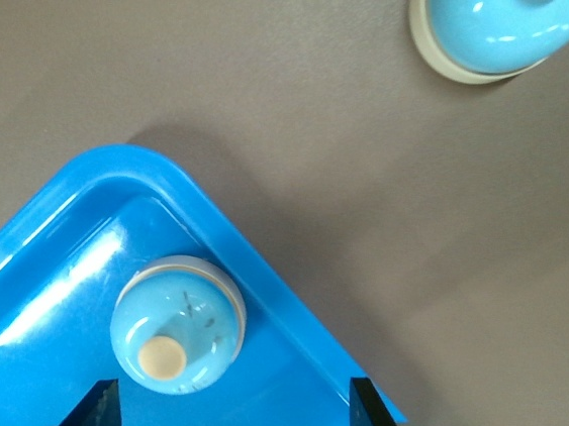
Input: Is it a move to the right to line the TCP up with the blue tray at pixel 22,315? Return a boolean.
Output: false
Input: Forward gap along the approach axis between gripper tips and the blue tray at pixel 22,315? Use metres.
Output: approx. 0.042 metres
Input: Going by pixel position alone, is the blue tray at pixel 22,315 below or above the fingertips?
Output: above
